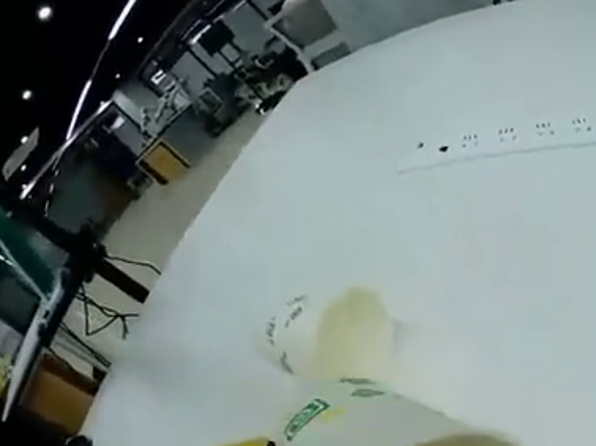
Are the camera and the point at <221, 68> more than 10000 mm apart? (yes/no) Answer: no
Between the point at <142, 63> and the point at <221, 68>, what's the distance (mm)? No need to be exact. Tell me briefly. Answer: 1439 mm or so.
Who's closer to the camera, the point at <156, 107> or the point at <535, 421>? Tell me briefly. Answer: The point at <535, 421> is in front.
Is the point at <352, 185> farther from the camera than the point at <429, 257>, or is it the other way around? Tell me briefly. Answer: I think the point at <352, 185>.
